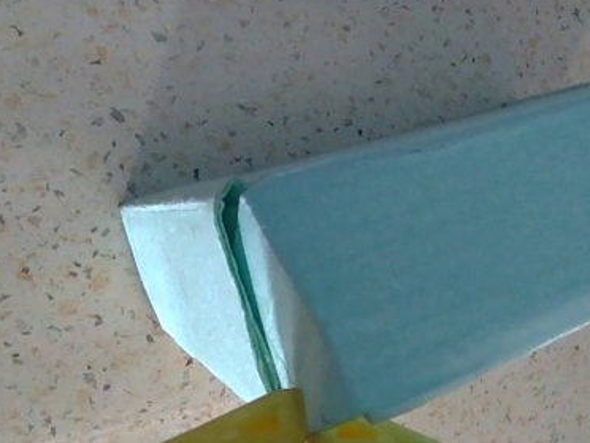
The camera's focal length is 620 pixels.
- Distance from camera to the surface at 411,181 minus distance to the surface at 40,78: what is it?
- Roughly -68 mm
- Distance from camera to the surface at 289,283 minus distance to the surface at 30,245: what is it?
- Roughly -84 mm
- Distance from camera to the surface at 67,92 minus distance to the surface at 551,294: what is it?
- Roughly 78 mm
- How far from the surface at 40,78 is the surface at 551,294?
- Roughly 142 mm
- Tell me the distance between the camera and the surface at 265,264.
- Roughly 96 mm
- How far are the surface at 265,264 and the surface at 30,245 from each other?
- Roughly 106 mm
